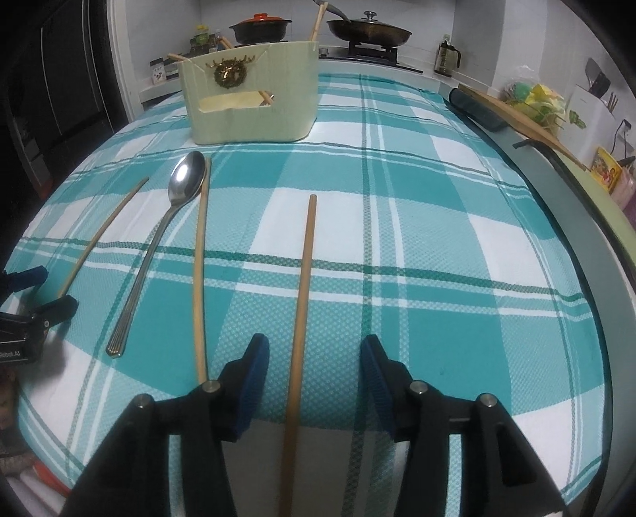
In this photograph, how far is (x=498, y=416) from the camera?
52mm

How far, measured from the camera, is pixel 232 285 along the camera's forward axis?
0.144 m

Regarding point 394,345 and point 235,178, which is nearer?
point 394,345

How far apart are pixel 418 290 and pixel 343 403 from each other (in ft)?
0.268

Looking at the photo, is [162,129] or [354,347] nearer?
[354,347]

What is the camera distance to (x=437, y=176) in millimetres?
221

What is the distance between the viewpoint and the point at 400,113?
341 millimetres

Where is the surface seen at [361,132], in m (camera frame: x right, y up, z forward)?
(0.062, 0.185, 0.274)

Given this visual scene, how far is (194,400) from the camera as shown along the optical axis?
0.215 feet

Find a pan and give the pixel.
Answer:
(367,29)

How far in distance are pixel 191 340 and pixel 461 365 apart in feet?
0.502

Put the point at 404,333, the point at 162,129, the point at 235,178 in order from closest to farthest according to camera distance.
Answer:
the point at 404,333, the point at 235,178, the point at 162,129

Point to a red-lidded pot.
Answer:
(260, 28)

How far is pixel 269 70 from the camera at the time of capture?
0.592 feet

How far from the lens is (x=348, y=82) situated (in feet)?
1.571

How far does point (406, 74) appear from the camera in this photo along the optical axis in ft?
1.587

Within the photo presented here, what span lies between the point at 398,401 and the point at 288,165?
0.220 metres

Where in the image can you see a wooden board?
(528, 123)

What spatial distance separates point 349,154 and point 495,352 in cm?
22.9

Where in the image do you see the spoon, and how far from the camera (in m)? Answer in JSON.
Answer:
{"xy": [184, 181], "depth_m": 0.189}

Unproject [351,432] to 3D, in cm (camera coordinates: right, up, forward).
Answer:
(1.7, -7.4, 9.7)
